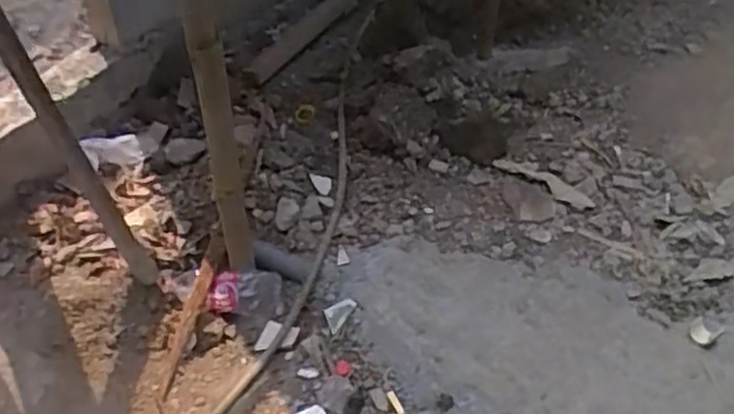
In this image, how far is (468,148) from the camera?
2046 mm

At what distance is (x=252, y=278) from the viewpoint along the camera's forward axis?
1691 millimetres

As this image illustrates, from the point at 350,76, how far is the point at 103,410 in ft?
3.582

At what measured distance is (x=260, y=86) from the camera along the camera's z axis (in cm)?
196.4

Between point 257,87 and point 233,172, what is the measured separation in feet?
0.938

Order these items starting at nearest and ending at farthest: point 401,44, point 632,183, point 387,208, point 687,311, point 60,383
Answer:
point 60,383 → point 687,311 → point 387,208 → point 632,183 → point 401,44

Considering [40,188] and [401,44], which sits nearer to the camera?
[40,188]

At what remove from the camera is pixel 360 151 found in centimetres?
194.9

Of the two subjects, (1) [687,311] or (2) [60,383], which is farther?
(1) [687,311]

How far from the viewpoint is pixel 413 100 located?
2.067 meters

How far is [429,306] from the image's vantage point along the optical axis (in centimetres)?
160.7

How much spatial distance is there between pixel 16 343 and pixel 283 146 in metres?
0.787

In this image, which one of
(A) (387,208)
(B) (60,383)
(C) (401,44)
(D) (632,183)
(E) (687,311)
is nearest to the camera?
(B) (60,383)

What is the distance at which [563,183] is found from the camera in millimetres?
1997

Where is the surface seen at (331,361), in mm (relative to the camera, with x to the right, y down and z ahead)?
(-77, 332, 1569)

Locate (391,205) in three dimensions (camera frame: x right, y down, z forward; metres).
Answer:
(0.063, -0.004, 1.850)

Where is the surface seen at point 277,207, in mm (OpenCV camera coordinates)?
(-218, 1, 1761)

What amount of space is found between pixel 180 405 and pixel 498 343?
0.672m

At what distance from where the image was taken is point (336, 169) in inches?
74.51

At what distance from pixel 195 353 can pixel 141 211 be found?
0.377 m

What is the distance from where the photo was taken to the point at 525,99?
7.444 ft

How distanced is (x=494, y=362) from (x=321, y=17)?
1.296 m

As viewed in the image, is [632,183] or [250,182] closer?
[250,182]
